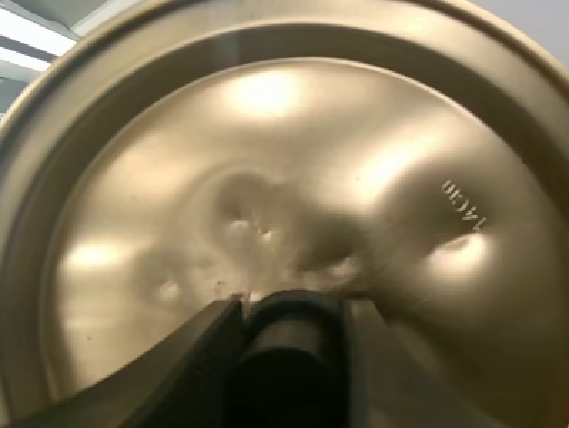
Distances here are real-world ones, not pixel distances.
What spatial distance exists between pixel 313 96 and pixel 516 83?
5.6cm

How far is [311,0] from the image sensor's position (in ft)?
0.49

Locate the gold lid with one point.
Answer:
(315,203)

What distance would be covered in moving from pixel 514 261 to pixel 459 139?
0.04 meters

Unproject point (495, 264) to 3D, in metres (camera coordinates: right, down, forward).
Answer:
(0.058, 0.014, 0.149)

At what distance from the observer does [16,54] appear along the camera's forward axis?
164.2cm

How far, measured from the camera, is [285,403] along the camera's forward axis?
0.365 feet

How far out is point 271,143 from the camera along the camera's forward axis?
157 millimetres

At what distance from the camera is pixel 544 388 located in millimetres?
149

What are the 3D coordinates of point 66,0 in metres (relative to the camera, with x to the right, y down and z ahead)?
(-0.692, -0.682, 1.815)

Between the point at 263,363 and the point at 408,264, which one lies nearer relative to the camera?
the point at 263,363

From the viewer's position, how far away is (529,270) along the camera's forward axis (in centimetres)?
14.7

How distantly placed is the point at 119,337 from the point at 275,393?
2.78 inches

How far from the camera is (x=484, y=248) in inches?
5.87

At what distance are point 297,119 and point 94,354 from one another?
0.09 meters

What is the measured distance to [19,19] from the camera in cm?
157.8
